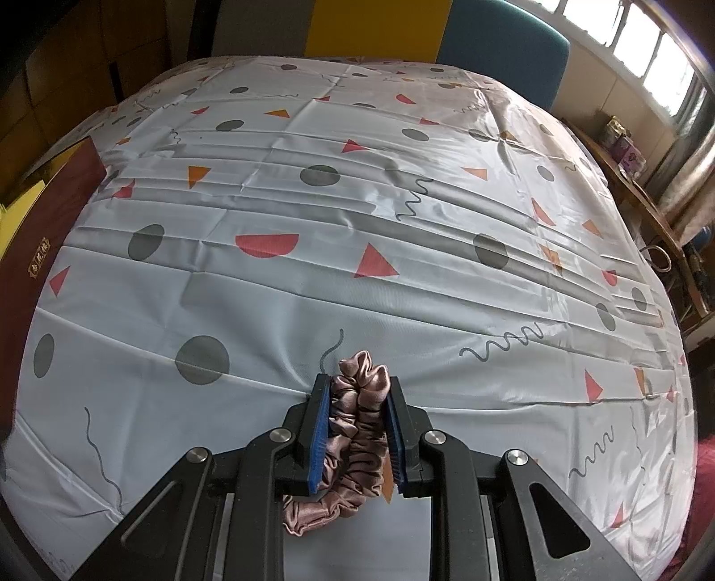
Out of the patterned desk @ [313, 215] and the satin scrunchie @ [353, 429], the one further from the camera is the patterned desk.
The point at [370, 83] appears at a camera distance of 341 millimetres.
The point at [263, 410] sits 111 millimetres from the camera.
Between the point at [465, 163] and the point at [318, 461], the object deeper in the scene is the point at [465, 163].
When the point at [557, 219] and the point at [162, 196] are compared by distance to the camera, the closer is the point at [162, 196].
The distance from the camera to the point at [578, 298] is 176 millimetres.
